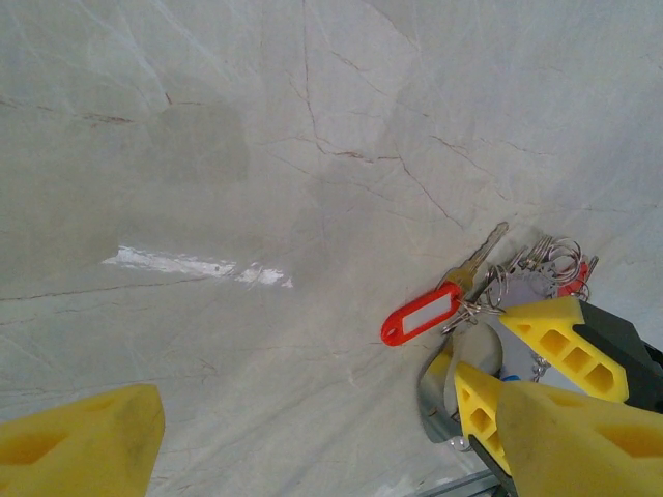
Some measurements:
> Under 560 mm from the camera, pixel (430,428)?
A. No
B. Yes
B.
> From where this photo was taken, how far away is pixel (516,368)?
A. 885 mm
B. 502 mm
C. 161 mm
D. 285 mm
D.
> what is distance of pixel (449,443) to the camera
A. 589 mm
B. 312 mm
B.
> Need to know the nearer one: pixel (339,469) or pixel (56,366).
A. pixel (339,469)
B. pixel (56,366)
B.
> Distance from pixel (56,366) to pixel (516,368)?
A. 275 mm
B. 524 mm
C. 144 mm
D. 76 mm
A.
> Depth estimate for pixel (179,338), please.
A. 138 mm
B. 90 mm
A.
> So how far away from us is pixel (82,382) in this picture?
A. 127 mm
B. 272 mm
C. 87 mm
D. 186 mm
A.
